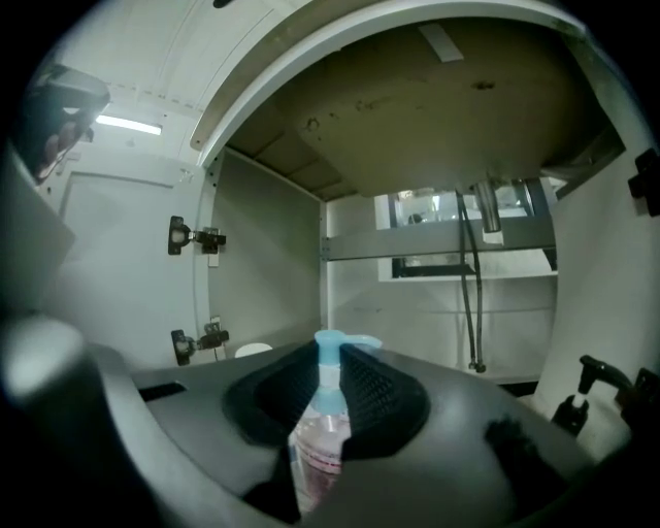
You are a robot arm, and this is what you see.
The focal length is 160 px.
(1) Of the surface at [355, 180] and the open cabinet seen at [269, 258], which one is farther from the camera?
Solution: the open cabinet seen at [269, 258]
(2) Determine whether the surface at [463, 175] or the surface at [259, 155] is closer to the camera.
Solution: The surface at [463, 175].
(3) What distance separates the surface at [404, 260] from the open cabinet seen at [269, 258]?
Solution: Roughly 595 mm.
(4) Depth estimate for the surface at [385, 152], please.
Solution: Looks like 200 mm.
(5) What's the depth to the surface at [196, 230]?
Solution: The camera is 216 mm from the surface at [196, 230].
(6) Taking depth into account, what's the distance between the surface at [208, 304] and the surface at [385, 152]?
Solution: My estimate is 402 mm.
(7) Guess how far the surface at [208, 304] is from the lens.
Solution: I'd estimate 242 mm.
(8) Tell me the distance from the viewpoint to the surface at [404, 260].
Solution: Roughly 690 mm from the viewpoint.
